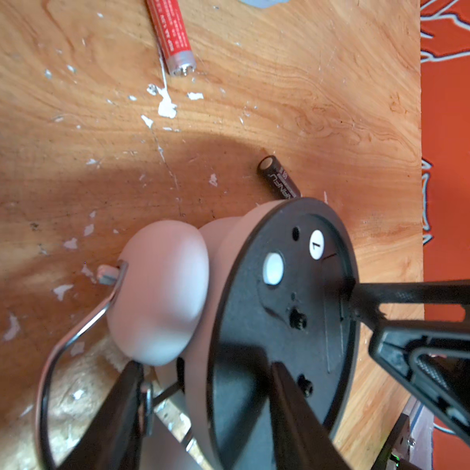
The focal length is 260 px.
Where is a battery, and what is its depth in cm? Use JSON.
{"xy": [174, 23], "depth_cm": 11.6}
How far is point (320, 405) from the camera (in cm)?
12.6
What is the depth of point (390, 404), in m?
0.362
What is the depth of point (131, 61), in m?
0.114
